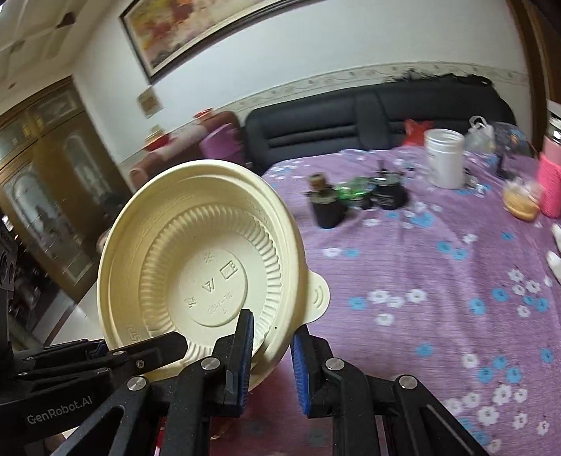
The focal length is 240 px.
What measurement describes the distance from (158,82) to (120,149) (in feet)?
4.217

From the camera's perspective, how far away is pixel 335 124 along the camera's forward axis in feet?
4.516

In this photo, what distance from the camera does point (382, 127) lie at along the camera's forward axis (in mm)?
1231

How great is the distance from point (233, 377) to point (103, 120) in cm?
360.2

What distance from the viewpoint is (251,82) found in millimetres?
1629

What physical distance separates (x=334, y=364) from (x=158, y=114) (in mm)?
2673

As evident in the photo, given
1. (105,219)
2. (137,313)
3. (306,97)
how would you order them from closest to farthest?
1. (137,313)
2. (306,97)
3. (105,219)

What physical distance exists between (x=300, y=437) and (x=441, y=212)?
396mm

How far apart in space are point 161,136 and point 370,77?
1.376m

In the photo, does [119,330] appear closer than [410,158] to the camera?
Yes

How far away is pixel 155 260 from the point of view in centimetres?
17.2

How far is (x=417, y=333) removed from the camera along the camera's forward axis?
0.228 m

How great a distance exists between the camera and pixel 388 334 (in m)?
0.242

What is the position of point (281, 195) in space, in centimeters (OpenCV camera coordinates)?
(0.2, -7.8, 59.2)

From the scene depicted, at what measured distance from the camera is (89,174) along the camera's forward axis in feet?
7.750

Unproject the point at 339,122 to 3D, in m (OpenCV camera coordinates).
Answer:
(0.359, -0.652, 1.358)

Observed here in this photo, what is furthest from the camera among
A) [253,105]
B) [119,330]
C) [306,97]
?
[253,105]

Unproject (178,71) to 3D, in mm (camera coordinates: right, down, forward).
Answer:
(-871, -1430, 1709)

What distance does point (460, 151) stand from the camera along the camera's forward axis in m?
0.356

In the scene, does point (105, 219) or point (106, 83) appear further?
point (105, 219)

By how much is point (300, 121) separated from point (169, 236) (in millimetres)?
1482

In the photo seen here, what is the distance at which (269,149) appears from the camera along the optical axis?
5.276ft

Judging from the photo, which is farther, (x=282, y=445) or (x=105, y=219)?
(x=105, y=219)
